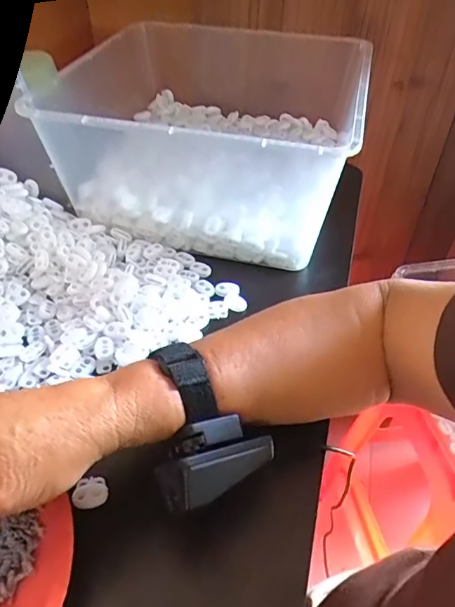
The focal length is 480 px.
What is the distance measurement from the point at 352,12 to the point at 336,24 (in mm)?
26

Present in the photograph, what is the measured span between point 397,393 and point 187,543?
0.178 meters

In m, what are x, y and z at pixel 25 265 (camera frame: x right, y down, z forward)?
(-0.189, -0.036, 0.445)

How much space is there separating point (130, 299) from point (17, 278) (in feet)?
0.366

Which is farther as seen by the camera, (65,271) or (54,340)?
(65,271)

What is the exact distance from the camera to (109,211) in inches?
19.28

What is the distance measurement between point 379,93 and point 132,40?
359 mm

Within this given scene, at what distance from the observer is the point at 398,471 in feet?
3.623

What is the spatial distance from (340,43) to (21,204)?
40.7 cm

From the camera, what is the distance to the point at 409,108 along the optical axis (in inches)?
26.92

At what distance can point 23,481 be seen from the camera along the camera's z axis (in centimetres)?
22.7

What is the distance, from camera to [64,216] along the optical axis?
49.0 cm

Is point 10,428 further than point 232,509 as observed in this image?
No

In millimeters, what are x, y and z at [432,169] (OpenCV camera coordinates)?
(373, -243, 864)

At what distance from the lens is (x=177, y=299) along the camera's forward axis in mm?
434

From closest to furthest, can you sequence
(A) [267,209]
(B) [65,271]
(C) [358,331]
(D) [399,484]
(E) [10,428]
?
(E) [10,428] → (C) [358,331] → (B) [65,271] → (A) [267,209] → (D) [399,484]

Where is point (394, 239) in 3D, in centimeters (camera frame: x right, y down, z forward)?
(38.8, -14.9, 110.2)

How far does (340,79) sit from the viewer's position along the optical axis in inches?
23.19

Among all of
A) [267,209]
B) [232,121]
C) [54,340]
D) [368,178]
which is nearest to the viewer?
[54,340]

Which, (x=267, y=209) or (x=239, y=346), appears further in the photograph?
(x=267, y=209)

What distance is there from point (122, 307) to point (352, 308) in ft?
0.652

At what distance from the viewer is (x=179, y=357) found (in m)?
0.285

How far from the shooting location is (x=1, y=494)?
0.725ft
